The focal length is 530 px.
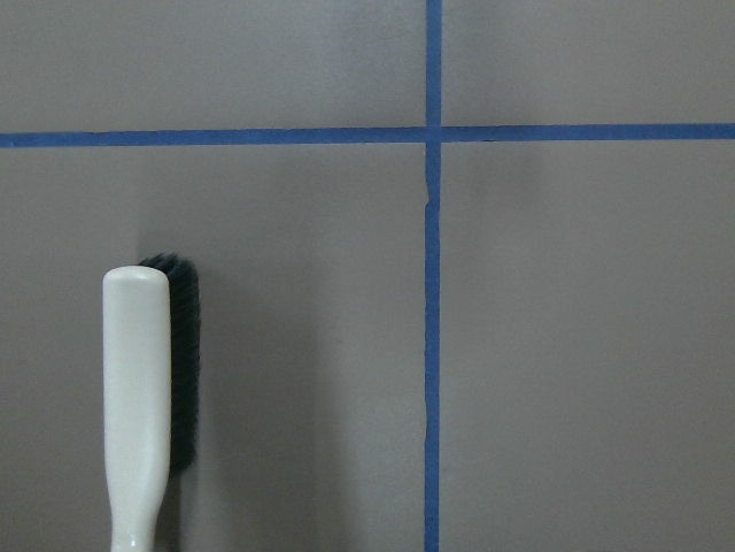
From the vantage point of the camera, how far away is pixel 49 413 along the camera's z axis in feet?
1.236

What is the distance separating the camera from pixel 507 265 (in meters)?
0.352

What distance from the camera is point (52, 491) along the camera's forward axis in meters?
0.379

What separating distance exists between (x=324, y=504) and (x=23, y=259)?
0.889 feet

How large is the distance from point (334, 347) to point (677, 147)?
0.258m

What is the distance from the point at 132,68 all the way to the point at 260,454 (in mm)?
277

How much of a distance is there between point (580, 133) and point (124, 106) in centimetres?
30.4

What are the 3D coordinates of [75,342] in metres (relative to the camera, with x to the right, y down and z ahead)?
(-0.206, 0.048, 0.373)

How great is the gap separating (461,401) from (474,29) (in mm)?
245

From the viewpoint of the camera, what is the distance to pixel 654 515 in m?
0.356

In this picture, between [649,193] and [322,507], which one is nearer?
[649,193]

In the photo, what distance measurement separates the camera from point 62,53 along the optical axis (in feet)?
1.182

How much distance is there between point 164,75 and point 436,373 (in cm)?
27.2

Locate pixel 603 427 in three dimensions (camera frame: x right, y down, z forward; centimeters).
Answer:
(15.7, 10.2, 35.5)

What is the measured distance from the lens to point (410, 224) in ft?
1.161

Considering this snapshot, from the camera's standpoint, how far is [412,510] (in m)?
0.365

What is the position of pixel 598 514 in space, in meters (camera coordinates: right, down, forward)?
(0.155, 0.162, 0.358)

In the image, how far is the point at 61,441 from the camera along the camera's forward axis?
37.7 cm

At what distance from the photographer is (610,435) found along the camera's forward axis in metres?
0.355

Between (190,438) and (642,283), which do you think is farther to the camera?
(190,438)
